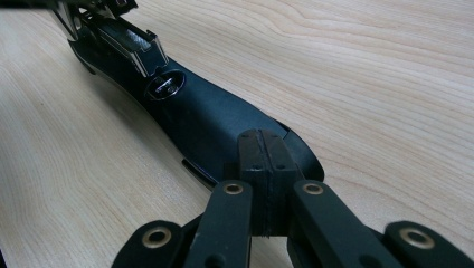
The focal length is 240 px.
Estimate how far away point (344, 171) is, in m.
0.122
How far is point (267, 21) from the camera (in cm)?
20.7
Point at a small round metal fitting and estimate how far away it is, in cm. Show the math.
Position in the image: (163, 85)
Edges: (147, 94), (185, 75)
Size in the image = √((185 - 147)² + (94 - 75)²) = 42 px
Real size ≈ 2.7 cm
Distance = focal length · real size / size in the image = 240 · 2.7 / 42 = 15.4 cm
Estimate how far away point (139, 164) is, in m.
0.144
